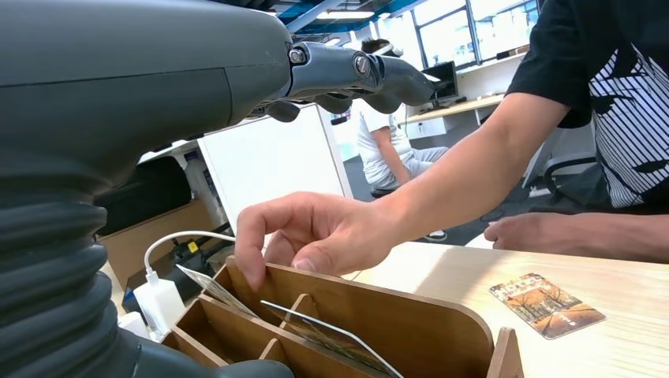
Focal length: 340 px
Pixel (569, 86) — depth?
Depth: 38.6 cm.
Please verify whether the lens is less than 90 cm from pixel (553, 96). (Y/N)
Y.
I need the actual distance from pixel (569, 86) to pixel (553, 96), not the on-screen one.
The distance is about 2.2 cm.
